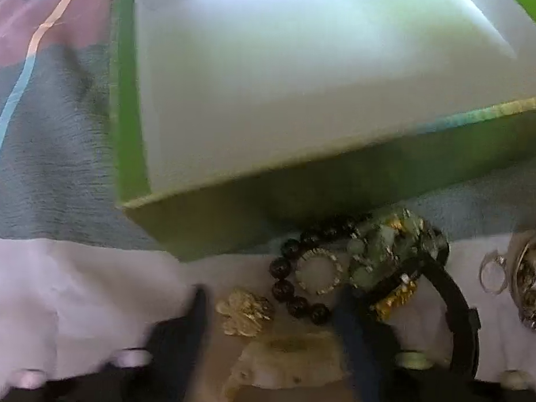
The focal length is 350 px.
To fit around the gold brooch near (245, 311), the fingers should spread 0.023 metres.
